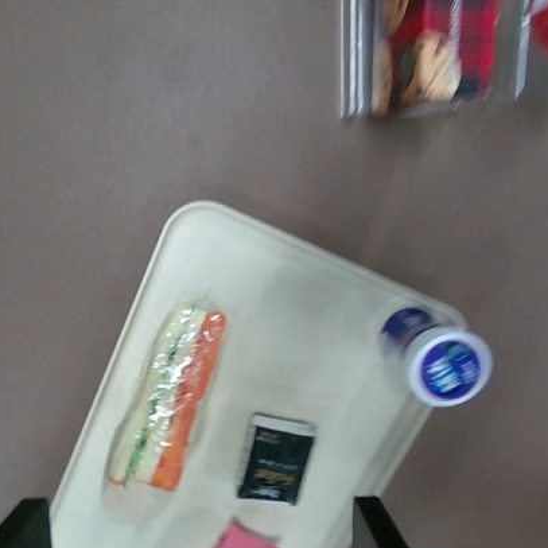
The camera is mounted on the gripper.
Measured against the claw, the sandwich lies left.
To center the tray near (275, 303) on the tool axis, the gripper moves 38 mm right and 35 mm up.
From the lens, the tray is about 422 mm away.
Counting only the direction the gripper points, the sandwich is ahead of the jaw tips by 216 mm.
